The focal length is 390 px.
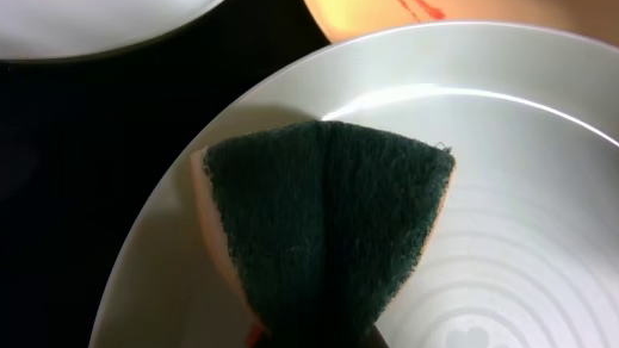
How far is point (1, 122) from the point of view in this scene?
12.4cm

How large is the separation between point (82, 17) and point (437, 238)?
0.444 feet

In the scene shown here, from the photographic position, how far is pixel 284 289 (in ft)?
0.236

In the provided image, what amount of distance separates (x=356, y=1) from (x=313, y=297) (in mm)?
129

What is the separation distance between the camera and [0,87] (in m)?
0.128

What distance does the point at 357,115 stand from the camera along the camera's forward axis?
11.7cm

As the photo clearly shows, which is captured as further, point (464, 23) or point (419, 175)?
point (464, 23)

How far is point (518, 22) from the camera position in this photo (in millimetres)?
169

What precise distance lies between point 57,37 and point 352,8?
0.345 feet

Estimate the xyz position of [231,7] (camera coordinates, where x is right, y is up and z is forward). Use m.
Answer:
(-0.032, 0.068, 0.160)

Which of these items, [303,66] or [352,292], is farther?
[303,66]

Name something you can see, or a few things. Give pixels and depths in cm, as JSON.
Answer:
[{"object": "sponge", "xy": [327, 227], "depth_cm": 7.5}]

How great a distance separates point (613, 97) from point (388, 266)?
0.088m

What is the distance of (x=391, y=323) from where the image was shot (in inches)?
4.09

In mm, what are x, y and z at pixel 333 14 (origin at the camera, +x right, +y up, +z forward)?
(9, 61, 151)

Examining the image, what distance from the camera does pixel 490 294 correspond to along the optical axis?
106 millimetres

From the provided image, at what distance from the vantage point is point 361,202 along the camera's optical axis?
0.249 ft
